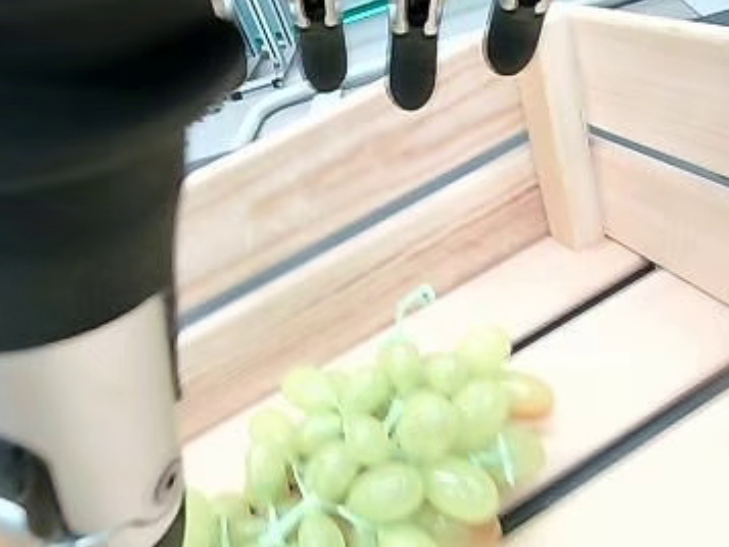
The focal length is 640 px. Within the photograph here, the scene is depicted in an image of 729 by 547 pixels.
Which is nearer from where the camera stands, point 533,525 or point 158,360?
point 158,360

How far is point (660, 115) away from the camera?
1.011 feet

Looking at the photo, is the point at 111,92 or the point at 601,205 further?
the point at 601,205

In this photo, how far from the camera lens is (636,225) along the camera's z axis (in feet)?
1.186

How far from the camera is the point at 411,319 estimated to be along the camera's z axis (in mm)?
403

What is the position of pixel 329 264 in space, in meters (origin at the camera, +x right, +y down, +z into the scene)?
(-0.020, -0.005, 0.370)

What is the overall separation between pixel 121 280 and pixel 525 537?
261mm

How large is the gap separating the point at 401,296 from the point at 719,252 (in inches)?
6.74

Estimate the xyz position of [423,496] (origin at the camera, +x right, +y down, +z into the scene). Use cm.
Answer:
(2.4, 9.1, 26.8)

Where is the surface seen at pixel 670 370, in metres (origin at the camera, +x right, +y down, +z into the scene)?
(0.147, 0.047, 0.320)

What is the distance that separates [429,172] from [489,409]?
148 mm

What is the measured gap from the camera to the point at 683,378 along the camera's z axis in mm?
315

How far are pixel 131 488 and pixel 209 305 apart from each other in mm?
285

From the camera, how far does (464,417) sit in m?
0.270

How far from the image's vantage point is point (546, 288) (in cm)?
38.7

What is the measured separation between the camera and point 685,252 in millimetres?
338

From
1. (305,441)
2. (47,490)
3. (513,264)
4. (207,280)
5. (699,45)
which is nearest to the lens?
(47,490)

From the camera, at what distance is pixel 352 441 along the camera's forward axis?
0.280m

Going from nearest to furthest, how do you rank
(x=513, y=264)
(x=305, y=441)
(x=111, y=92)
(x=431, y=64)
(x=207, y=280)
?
(x=111, y=92)
(x=431, y=64)
(x=305, y=441)
(x=207, y=280)
(x=513, y=264)

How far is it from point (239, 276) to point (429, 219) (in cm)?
11.7

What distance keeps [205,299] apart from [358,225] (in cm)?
9.5

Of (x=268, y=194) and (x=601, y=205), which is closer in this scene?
(x=268, y=194)

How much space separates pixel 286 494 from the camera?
0.303 metres
